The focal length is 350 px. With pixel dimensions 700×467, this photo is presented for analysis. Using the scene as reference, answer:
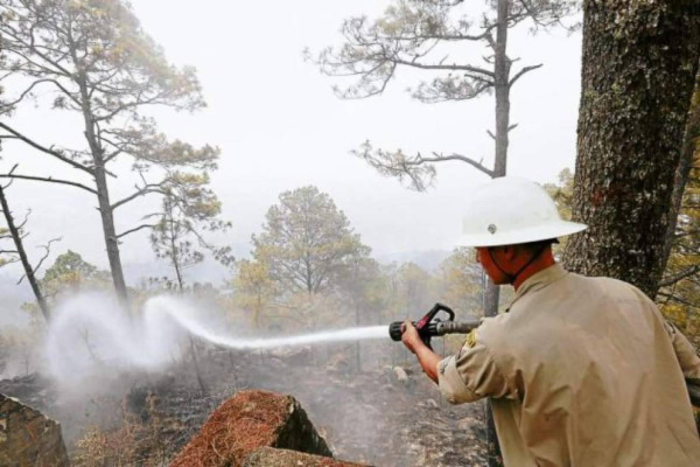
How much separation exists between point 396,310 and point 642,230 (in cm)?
4357

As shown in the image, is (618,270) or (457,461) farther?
(457,461)

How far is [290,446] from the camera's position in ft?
10.4

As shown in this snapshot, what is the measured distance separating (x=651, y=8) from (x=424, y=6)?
6.61 metres

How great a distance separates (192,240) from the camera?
15.4 metres

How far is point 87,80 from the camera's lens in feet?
36.2

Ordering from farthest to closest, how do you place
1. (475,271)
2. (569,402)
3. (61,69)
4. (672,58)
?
(475,271), (61,69), (672,58), (569,402)

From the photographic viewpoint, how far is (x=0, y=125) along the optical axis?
378 inches

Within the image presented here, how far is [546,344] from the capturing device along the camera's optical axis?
140 cm

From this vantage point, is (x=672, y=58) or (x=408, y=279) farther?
(x=408, y=279)

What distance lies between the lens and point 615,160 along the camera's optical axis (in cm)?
223

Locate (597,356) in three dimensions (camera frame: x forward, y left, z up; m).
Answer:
(1.37, -0.97, -0.48)

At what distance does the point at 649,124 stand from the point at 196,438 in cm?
396

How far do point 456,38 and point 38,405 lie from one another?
58.2ft

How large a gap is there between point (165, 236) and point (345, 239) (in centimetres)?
1130

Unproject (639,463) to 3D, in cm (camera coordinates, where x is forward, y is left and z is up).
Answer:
(134, -111, -88)

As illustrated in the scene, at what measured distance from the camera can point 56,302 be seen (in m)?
22.5

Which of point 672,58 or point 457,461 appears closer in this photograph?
point 672,58

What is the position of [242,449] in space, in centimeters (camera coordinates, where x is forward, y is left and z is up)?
(271, 83, -167)

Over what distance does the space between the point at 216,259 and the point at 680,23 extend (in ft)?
51.6

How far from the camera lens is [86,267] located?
24406 millimetres

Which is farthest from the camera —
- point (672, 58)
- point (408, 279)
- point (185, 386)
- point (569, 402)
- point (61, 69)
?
point (408, 279)

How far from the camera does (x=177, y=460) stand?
8.83 feet
